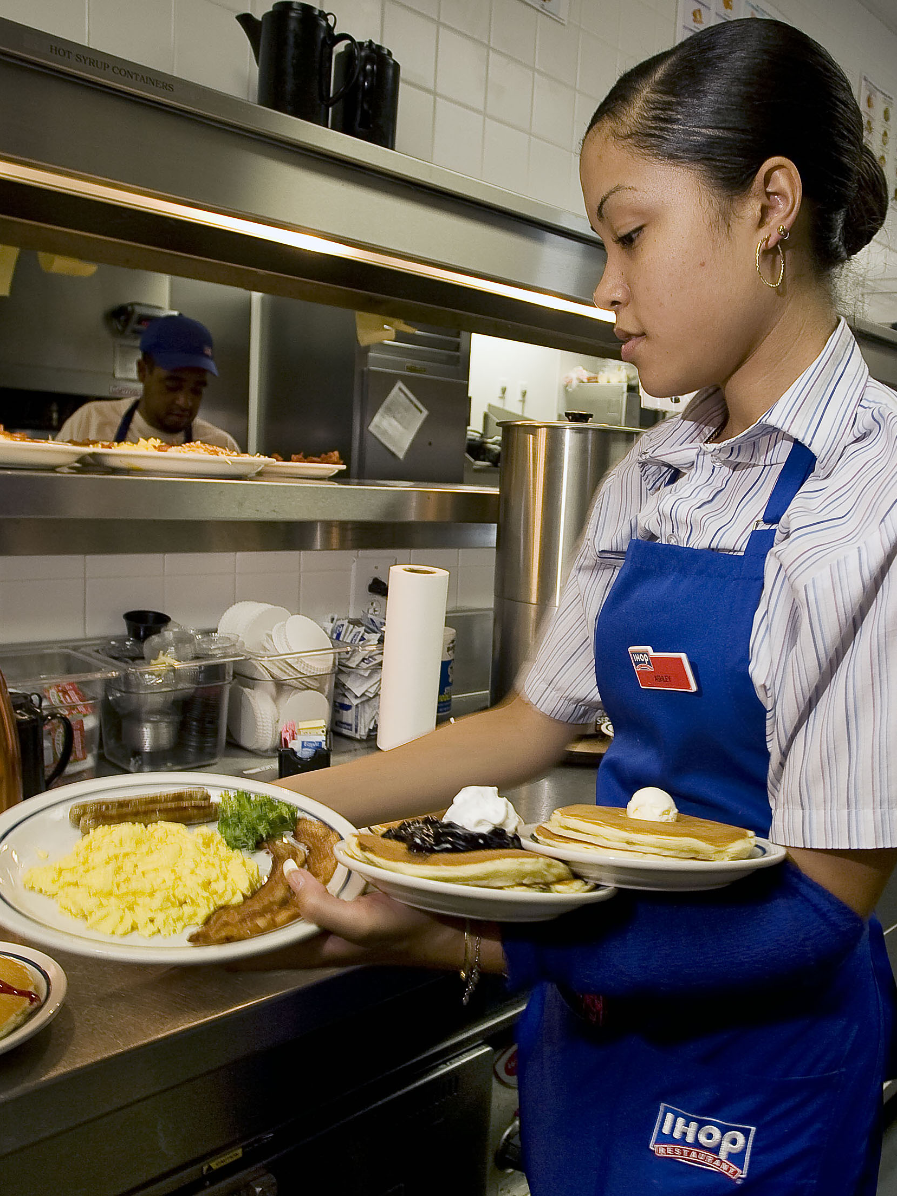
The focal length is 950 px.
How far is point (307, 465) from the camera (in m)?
1.774
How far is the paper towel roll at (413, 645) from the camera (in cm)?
182.7
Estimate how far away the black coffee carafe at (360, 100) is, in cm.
167.2
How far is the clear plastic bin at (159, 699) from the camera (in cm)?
170.2
